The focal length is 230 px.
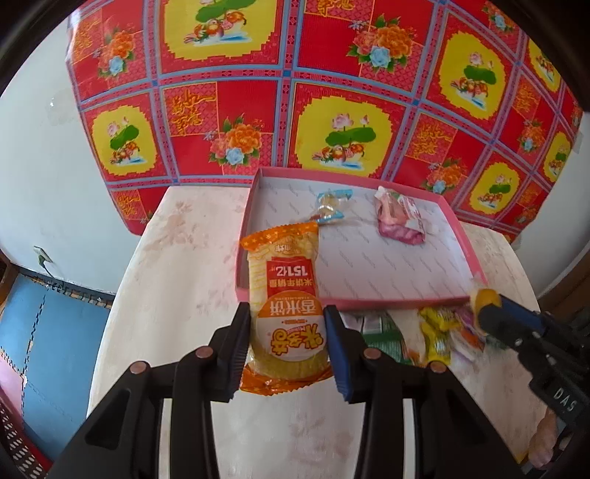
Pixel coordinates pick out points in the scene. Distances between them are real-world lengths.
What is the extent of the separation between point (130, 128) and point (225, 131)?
133mm

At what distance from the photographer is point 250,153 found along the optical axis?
25.8 centimetres

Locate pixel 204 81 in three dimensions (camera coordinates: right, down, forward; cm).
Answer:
(-8.7, -18.2, 17.9)

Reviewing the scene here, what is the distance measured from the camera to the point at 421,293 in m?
0.213

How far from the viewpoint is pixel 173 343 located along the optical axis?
0.529 feet

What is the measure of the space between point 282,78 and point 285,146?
8.7 cm

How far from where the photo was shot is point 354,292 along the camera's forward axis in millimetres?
209

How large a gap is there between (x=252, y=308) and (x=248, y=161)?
0.214 metres

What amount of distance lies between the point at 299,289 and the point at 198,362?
0.208ft

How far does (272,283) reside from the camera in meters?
0.117

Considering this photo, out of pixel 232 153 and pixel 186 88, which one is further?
pixel 232 153

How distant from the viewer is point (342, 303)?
17.6 cm

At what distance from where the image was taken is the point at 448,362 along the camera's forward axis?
0.155m

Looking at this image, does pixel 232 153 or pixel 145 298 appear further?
pixel 232 153

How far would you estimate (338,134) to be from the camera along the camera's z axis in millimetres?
235

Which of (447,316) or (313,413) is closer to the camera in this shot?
(313,413)

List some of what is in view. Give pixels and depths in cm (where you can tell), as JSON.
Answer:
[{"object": "blue-ended candy", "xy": [330, 208], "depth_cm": 24.4}, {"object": "blue floor mat", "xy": [48, 332]}, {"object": "orange rice-cracker packet", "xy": [286, 295], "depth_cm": 11.3}, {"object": "red patterned cloth", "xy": [258, 92], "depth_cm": 19.6}, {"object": "marble table", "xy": [173, 276], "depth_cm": 20.0}, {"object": "pink tray", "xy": [457, 236], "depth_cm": 24.9}]

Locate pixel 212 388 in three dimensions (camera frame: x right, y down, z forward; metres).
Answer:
(-0.025, 0.047, 0.064)
